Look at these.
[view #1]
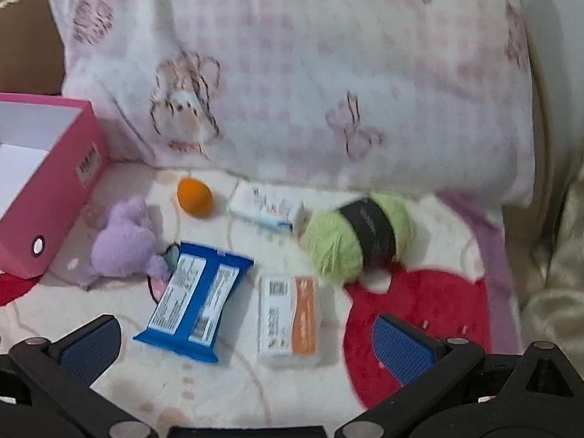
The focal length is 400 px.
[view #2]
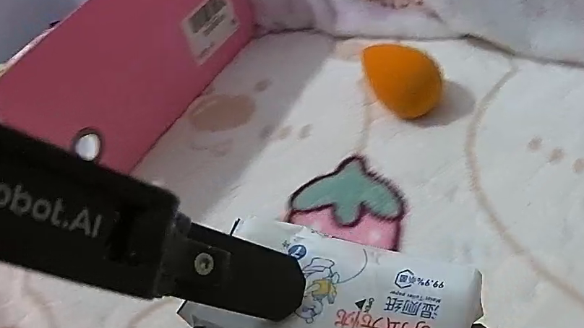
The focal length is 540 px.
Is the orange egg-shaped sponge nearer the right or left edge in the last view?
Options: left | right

right

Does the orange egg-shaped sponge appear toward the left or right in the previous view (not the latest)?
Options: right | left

left

